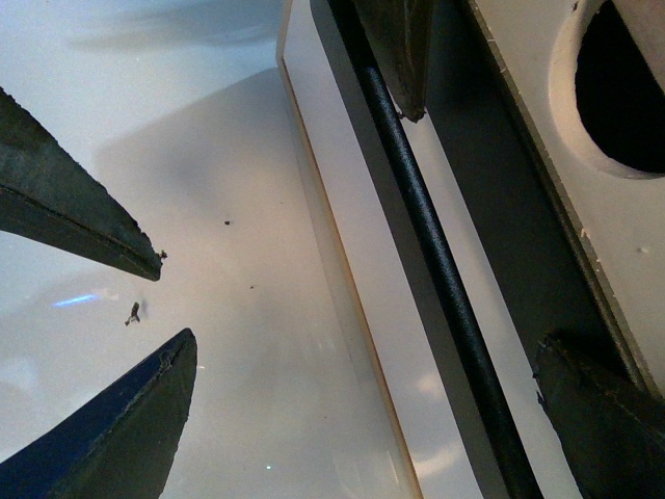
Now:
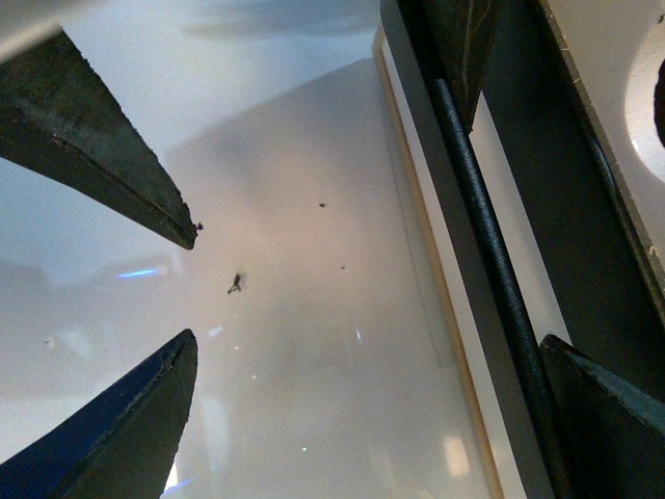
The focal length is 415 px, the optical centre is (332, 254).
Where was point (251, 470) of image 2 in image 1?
out of view
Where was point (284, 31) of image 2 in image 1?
[182, 42]
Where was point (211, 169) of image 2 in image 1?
hidden
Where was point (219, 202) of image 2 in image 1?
hidden
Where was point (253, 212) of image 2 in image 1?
hidden
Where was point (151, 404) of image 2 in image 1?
on the gripper
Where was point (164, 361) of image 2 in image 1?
on the gripper
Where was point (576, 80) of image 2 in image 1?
moved
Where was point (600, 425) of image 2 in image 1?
on the gripper
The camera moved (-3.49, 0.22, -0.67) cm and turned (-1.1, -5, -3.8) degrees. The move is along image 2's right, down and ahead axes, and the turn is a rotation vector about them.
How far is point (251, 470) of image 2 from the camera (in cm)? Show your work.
In image 1: out of view, so can't triangulate
Estimated depth ≈ 23.2 cm
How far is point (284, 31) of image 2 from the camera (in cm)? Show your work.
In image 1: (182, 42)
Lens distortion: small
Corrected for the turn = (182, 42) rotated by (1.1, 5, 3.8) degrees = (235, 29)
Parallax in x = 235 - 284 = -49 px
Pixels from centre = 235 - 332 = -97 px
Depth = (focal length * move right - pixels from centre * move ahead) / parallax = (415 * (-3.49) - (-97) * (-0.67)) / (-49) = (-1448.35 - 64.99) / (-49) = -1513.34 / (-49) = 30.9 cm
